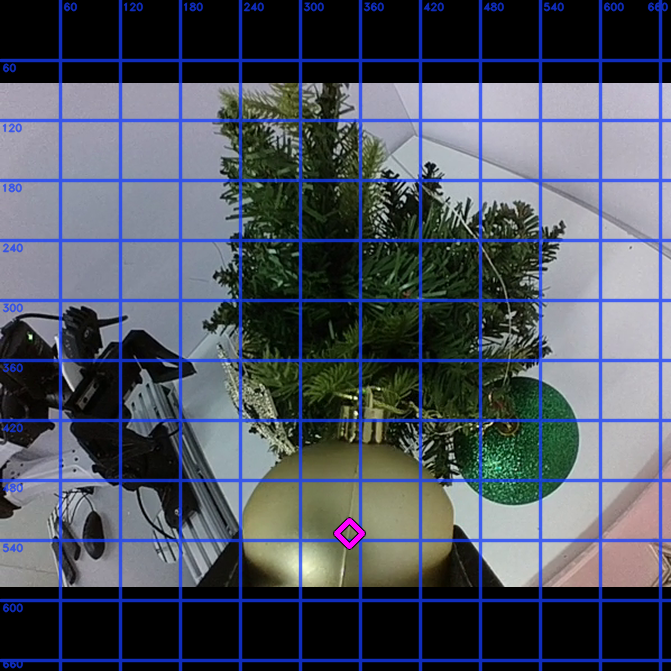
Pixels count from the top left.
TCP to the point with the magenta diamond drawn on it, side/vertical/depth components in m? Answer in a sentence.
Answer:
In gripper coordinates, the offset from the fingertips to the point with the magenta diamond drawn on it is 0.000m to the right, 0.026m up and 0.014m back.
